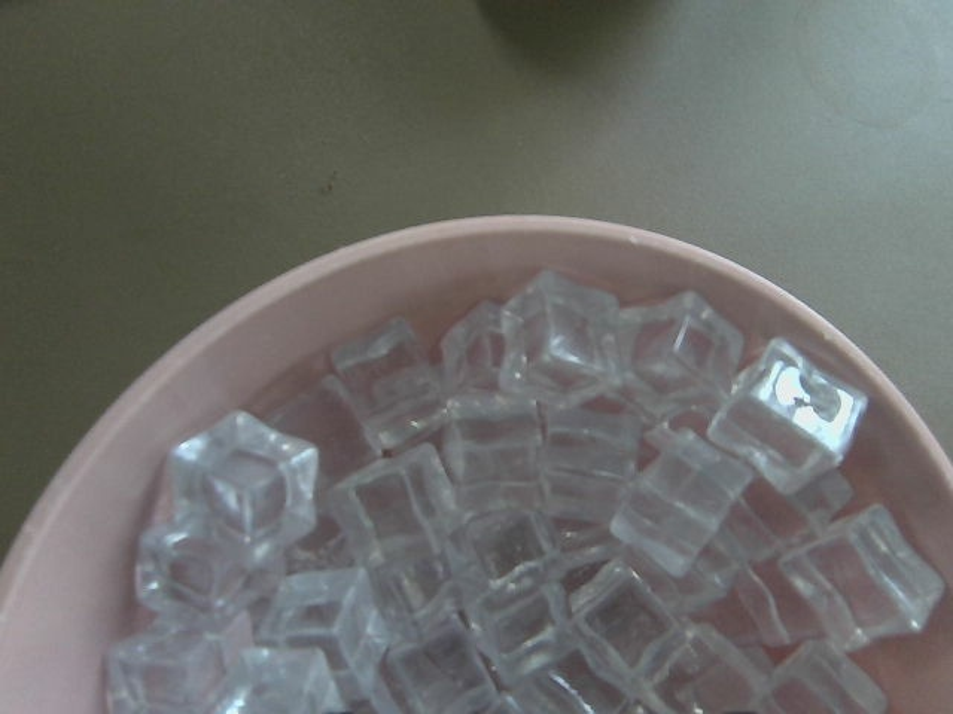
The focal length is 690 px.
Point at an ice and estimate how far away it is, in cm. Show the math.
Pixel: (789, 417)
Edges: (756, 467), (821, 371)
Size in pixels = √((821 − 756)² + (467 − 371)²) = 116 px
Physical size ≈ 2.6 cm
Depth = focal length × physical size / size in pixels = 690 × 2.6 / 116 = 15.5 cm
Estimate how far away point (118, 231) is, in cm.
21.6
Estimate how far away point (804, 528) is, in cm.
16.5
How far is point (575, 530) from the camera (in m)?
0.173
